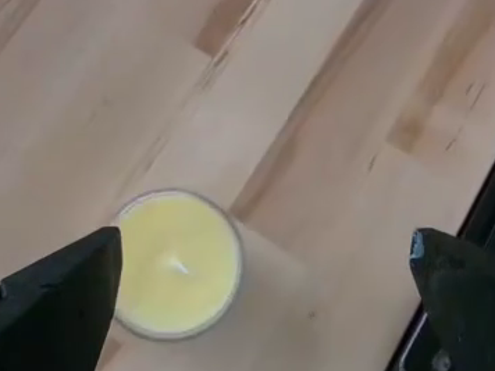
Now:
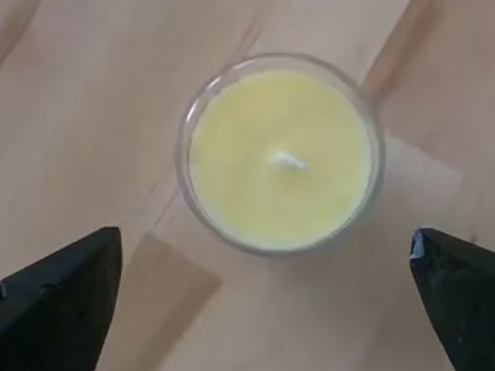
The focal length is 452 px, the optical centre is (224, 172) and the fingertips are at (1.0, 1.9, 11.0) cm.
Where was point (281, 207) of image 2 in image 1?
[171, 301]
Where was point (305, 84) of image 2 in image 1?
[193, 210]
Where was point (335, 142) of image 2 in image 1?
[212, 255]
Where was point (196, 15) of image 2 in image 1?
[114, 123]
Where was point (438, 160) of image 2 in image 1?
[292, 255]
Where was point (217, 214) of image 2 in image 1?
[123, 305]
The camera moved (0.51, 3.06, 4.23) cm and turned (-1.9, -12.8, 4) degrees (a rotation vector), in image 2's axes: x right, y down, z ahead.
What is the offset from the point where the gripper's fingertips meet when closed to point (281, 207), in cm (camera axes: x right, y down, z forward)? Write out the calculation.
Match in image 1: (171, 301)
Lens distortion: small
With the camera's turn undone = (171, 301) rotated by (1.9, 12.8, -4) degrees = (281, 285)
Parallax in y = 285 - 207 = 78 px
Pixels from centre = 285 - 172 = 113 px
Depth = (focal length * move down - pixels from centre * move ahead) / parallax = (452 * 3.06 - 113 * 4.23) / 78 = (1383.12 - 477.99) / 78 = 905.13 / 78 = 11.6 cm
Right of the camera = (x - centre x) * depth / focal length = (281 - 224) * 11.6 / 452 = 1.5 cm
Down from the camera = (y - centre y) * depth / focal length = (207 - 172) * 11.6 / 452 = 0.9 cm
Offset = (right, down, depth) - fingertips = (1.5, 0.9, 11.6) - (1.0, 1.9, 11.0) = (0.5, -1.0, 0.6) cm
Between the fingers? maybe
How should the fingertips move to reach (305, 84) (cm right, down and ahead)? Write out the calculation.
Match in image 1: (193, 210)
Lens distortion: small
With the camera's turn undone = (193, 210) rotated by (1.9, 12.8, -4) degrees = (297, 194)
Parallax in y = 194 - 84 = 110 px
Pixels from centre = 194 - 172 = 22 px
Depth = (focal length * move down - pixels from centre * move ahead) / parallax = (452 * 3.06 - 22 * 4.23) / 110 = (1383.12 - 93.06) / 110 = 1290.06 / 110 = 11.7 cm
Right of the camera = (x - centre x) * depth / focal length = (305 - 224) * 11.7 / 452 = 2.1 cm
Down from the camera = (y - centre y) * depth / focal length = (84 - 172) * 11.7 / 452 = -2.3 cm
Offset = (right, down, depth) - fingertips = (2.1, -2.3, 11.7) - (1.0, 1.9, 11.0) = (1.1, -4.2, 0.7) cm
Between the fingers? no
